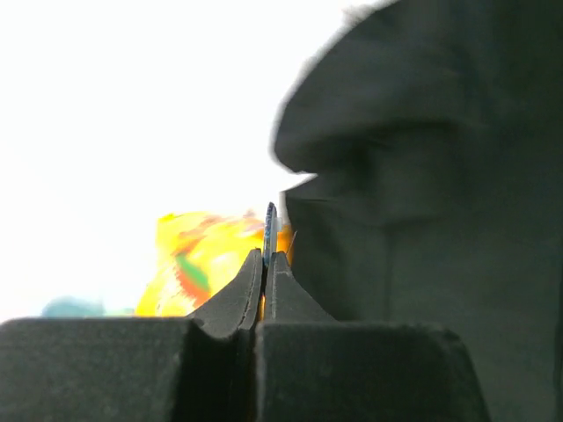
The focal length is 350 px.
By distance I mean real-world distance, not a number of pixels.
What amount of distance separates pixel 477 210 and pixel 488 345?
99mm

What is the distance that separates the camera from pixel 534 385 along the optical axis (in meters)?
0.235

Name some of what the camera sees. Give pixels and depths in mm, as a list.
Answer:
- shirt (440,176): 196 mm
- brooch (270,230): 147 mm

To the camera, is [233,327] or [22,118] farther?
[22,118]

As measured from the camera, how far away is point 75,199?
44.1 cm

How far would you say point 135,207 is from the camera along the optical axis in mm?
442

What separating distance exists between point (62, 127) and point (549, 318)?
1.683ft

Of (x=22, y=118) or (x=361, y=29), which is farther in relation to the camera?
(x=22, y=118)

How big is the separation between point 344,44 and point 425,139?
8.5 cm

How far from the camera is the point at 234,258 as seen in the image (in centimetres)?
28.0

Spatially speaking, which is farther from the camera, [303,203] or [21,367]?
[303,203]

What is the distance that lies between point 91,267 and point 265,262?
43.8 centimetres

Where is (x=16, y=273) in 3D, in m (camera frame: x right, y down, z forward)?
(-0.312, 0.068, 0.397)

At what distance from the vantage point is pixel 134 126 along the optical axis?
0.438m

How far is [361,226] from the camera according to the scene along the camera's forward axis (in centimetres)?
28.5

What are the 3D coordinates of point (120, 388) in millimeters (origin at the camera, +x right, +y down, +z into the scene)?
(-15, 15, 30)

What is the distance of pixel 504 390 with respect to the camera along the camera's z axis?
0.245 metres

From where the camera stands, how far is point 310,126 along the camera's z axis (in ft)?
0.709
